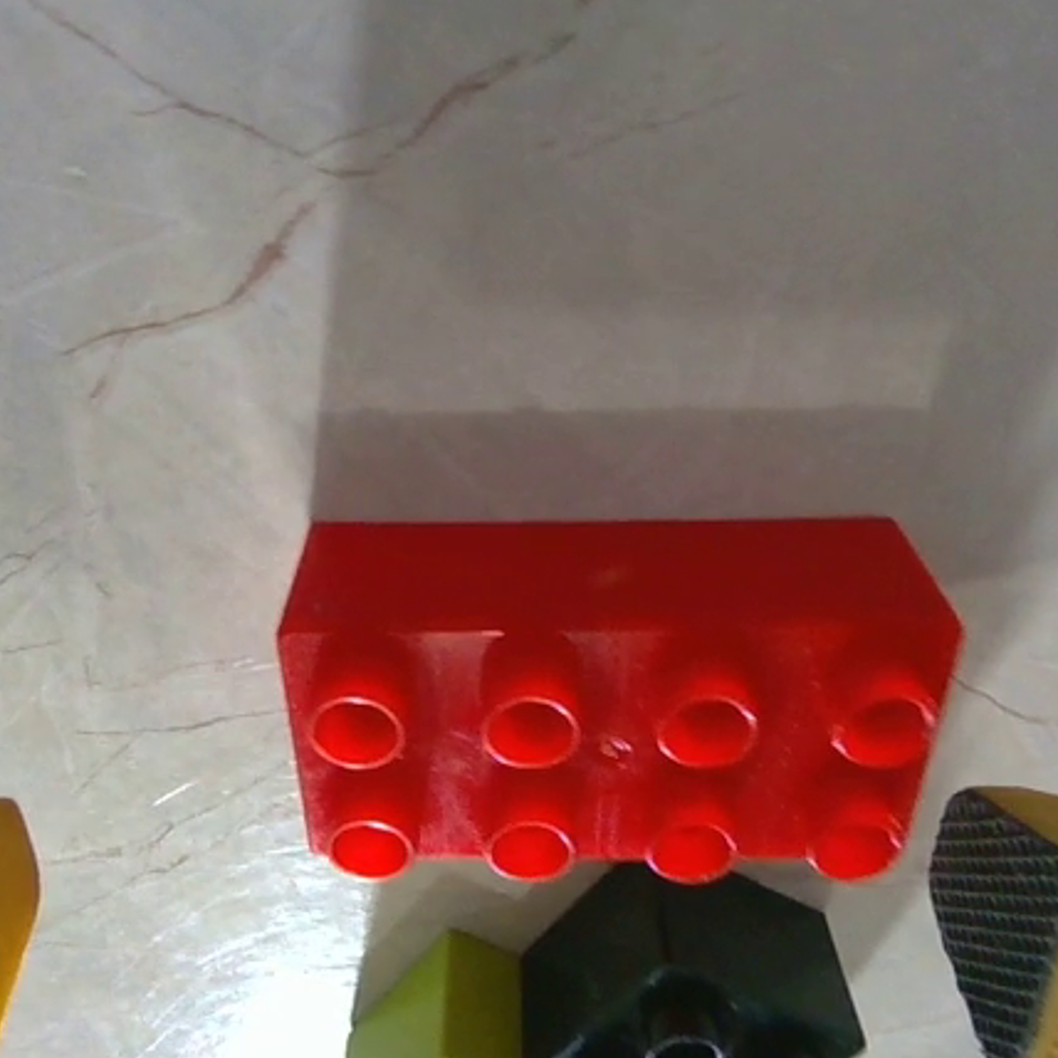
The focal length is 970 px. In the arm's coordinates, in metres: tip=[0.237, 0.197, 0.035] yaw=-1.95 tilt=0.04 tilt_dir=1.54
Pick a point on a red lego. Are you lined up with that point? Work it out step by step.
Red lego: pixel (683, 698)
Where the gripper would land: (487, 813)
Gap right in the image ≈ 0.017 m
Gap up in the image ≈ 0.017 m
Image right, in the arm's axes = (cos(yaw), sin(yaw)) = (cos(-1.95), sin(-1.95)) = (-0.370, -0.929)
Image up, in the arm's axes = (-sin(yaw), cos(yaw)) = (0.929, -0.370)
Move = gap right × image right + gap up × image up = 0.017 × (-0.370, -0.929) + 0.017 × (0.929, -0.370) = (0.010, -0.022) m
Target = tip + move = (0.237, 0.197) + (0.010, -0.022) = (0.247, 0.175) m
Distance to move = √(0.010² + (-0.022)²) = 0.024 m
Lined up (within 0.02 m)? 0.024 ≥ 0.02, so no
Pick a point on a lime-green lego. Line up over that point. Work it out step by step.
Lime-green lego: pixel (451, 1019)
Where the gripper would land: (487, 813)
Gap right in the image ≈ -0.006 m
Gap up in the image ≈ -0.050 m
Image right, in the arm's axes = (cos(yaw), sin(yaw)) = (cos(-1.95), sin(-1.95)) = (-0.370, -0.929)
Image up, in the arm's axes = (-sin(yaw), cos(yaw)) = (0.929, -0.370)
Move = gap right × image right + gap up × image up = -0.006 × (-0.370, -0.929) + (-0.050) × (0.929, -0.370) = (-0.044, 0.024) m
Target = tip + move = (0.237, 0.197) + (-0.044, 0.024) = (0.193, 0.221) m
Distance to move = √((-0.044)² + 0.024²) = 0.050 m
Lined up to begin with (within 0.02 m)? 0.050 ≥ 0.02, so no
